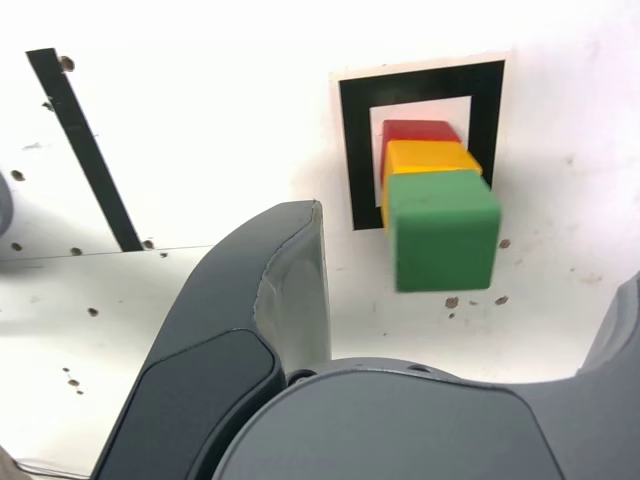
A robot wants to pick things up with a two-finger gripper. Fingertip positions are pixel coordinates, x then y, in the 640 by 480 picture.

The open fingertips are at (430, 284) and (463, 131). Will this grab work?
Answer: Yes

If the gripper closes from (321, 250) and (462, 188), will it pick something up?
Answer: No

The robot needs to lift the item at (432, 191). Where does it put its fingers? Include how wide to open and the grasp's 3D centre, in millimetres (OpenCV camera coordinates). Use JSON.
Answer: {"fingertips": [[376, 254], [503, 186]], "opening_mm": 64, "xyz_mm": [54, -8, 179]}

